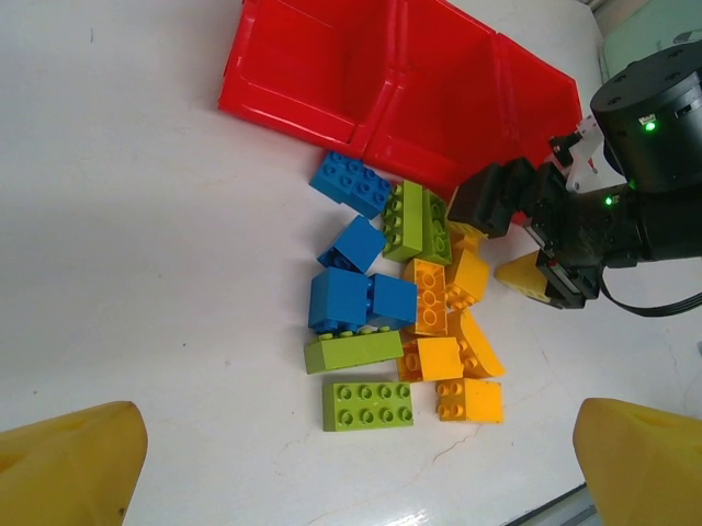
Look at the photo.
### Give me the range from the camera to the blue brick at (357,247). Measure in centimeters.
32.4 centimeters

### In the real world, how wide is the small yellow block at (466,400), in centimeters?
3.0 centimeters

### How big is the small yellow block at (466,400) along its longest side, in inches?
1.9 inches

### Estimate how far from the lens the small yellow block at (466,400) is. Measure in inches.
12.8 inches

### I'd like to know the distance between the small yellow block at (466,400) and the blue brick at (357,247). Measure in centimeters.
14.3 centimeters

